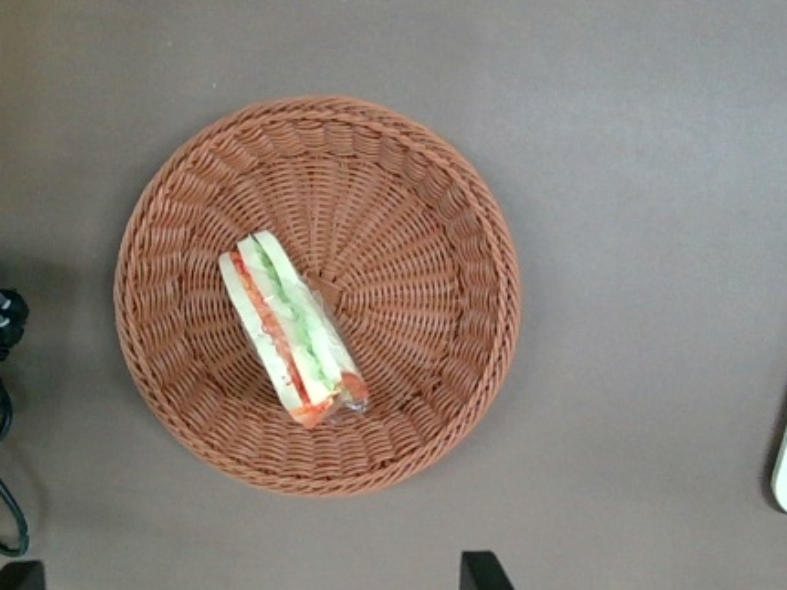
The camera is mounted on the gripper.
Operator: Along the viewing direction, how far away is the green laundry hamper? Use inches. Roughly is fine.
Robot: This image doesn't seem to have a green laundry hamper in it.
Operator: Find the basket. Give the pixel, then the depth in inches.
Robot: <462, 254>, 21 inches
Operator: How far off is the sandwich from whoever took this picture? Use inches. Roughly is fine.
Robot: In camera coordinates, the sandwich has a depth of 19 inches.
